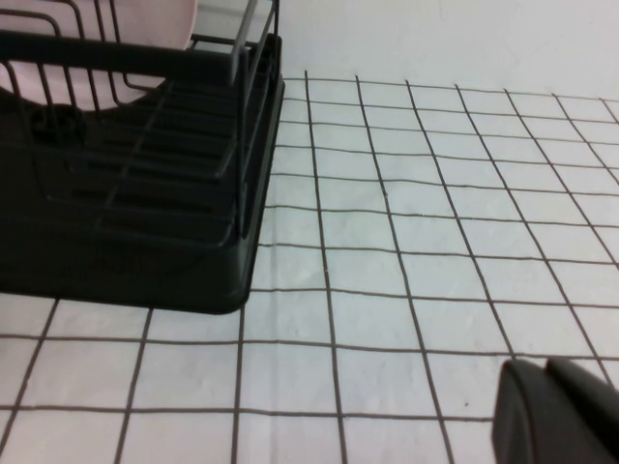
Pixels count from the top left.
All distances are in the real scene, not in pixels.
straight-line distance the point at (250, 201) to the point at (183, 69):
12.6 cm.
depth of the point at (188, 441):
28.7 cm.
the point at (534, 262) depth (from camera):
41.6 cm.
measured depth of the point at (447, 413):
31.5 cm.
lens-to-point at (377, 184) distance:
46.5 cm.
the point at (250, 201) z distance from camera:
36.6 cm.
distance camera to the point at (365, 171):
47.8 cm.
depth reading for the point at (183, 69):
25.2 cm.
